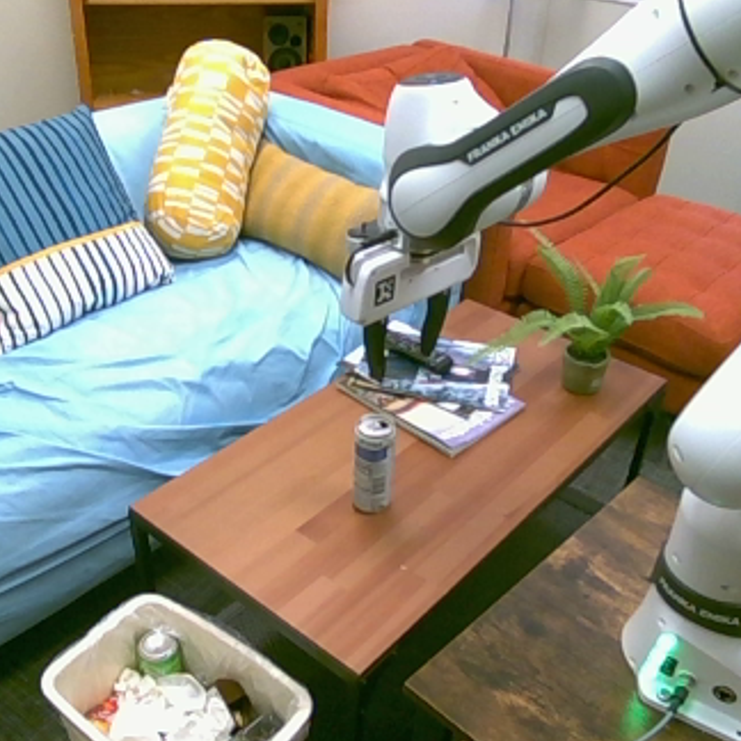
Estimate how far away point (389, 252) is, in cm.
99.4
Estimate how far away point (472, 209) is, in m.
0.816
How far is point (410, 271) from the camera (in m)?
1.024
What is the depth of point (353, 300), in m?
0.994
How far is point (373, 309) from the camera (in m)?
1.006
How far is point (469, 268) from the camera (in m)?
1.095
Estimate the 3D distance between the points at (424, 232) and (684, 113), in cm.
23.8
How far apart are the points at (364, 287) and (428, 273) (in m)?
0.104
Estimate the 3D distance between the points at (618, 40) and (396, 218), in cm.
24.3
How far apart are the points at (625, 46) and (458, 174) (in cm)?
16.8
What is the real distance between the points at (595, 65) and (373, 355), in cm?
44.5
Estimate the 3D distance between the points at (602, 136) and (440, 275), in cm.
34.5
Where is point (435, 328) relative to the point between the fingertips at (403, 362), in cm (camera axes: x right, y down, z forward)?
3.8, -4.2, -0.8
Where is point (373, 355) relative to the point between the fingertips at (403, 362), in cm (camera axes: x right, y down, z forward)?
-4.0, -0.6, -4.6
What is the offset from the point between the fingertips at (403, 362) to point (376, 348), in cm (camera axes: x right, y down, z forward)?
-3.8, -1.3, -5.8
